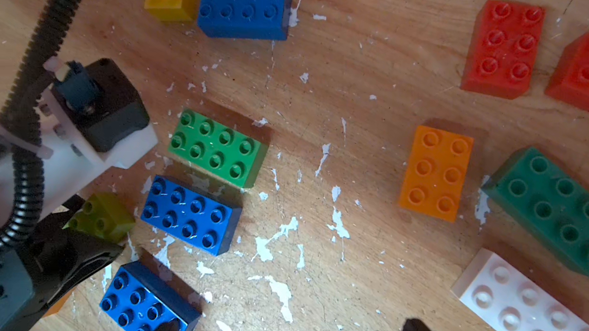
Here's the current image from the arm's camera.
Input: Someone directly behind the camera, looking where it looks, wants to face the white brick at (529, 317). Should they turn right or left?
Output: right
Input: In top-left-origin pixel coordinates, is the y of the white brick at (529, 317) minus the y of the short red brick at (504, 50) positive or negative?
Output: positive
Input: Going by the picture, should the dark green brick at (559, 212) be shifted right or left to make it less off-centre?
Output: left
Input: For a grab at the centre of this view, which way should the robot correct to get the short red brick at (504, 50), right or left?
Output: right
Input: If this photo were printed on thin paper and viewed from the front, which side would the orange brick at (437, 171) be on, right or left?
Output: right
Input: After mirroring the image left-to-right, which would appear higher, the short red brick at (504, 50) or the orange brick at (437, 171)?
Output: the short red brick
